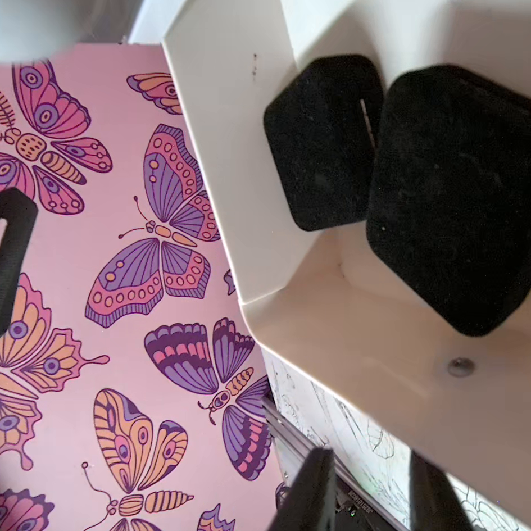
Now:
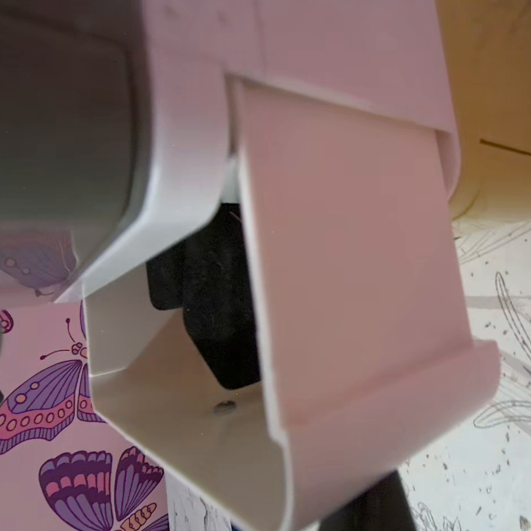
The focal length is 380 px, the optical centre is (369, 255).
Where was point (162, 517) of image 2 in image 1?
[261, 378]
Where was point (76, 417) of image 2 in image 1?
[166, 293]
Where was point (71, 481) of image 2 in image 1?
[174, 350]
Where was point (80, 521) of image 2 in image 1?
[189, 383]
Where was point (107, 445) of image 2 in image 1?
[199, 318]
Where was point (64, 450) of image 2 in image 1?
[161, 323]
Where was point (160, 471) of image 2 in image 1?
[252, 340]
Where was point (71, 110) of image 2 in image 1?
moved
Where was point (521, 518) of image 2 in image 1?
out of view
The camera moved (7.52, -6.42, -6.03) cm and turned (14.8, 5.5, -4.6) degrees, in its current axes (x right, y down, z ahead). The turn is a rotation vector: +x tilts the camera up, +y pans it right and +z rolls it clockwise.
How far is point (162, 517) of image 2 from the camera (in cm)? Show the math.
In image 1: (261, 378)
Lens distortion: small, but non-square pixels can throw off triangulation
Estimated depth: about 68.3 cm
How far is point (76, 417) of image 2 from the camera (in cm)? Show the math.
In image 1: (166, 293)
Lens distortion: small, but non-square pixels can throw off triangulation
Estimated depth: about 61.4 cm
